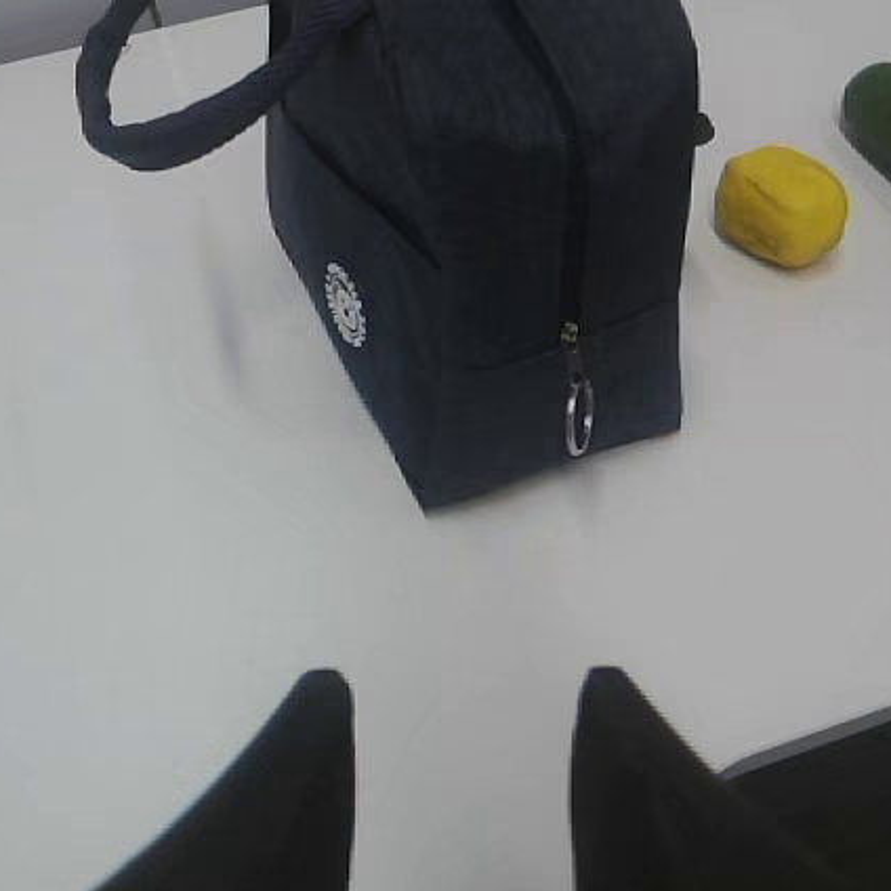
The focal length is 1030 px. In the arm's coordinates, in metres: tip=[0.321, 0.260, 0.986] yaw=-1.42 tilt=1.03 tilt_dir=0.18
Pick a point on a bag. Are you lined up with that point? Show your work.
Bag: pixel (480, 158)
Spot straight below the gripper: below the picture
Error right in the picture ~ 0.003 m
Error up in the picture ~ 0.242 m
Picture right, in the arm's axes = (cos(yaw), sin(yaw)) = (cos(-1.42), sin(-1.42)) = (0.150, -0.989)
Picture up, in the arm's axes = (-sin(yaw), cos(yaw)) = (0.989, 0.150)
Move = error right * picture right + error up * picture up = 0.003 * (0.150, -0.989) + 0.242 * (0.989, 0.150) = (0.240, 0.033) m
Target = tip + move = (0.321, 0.260) + (0.240, 0.033) = (0.561, 0.293) m
Length of the move = sqrt(0.240**2 + 0.033**2) = 0.242 m
Lined up (within 0.02 m)? 0.242 >= 0.02, so no
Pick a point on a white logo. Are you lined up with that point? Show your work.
White logo: pixel (341, 293)
Spot straight below the gripper: below the picture
Error right in the picture ~ -0.057 m
Error up in the picture ~ 0.296 m
Picture right, in the arm's axes = (cos(yaw), sin(yaw)) = (cos(-1.42), sin(-1.42)) = (0.150, -0.989)
Picture up, in the arm's axes = (-sin(yaw), cos(yaw)) = (0.989, 0.150)
Move = error right * picture right + error up * picture up = -0.057 * (0.150, -0.989) + 0.296 * (0.989, 0.150) = (0.284, 0.101) m
Target = tip + move = (0.321, 0.260) + (0.284, 0.101) = (0.605, 0.361) m
Length of the move = sqrt(0.284**2 + 0.101**2) = 0.301 m
Lined up (within 0.02 m)? 0.301 >= 0.02, so no
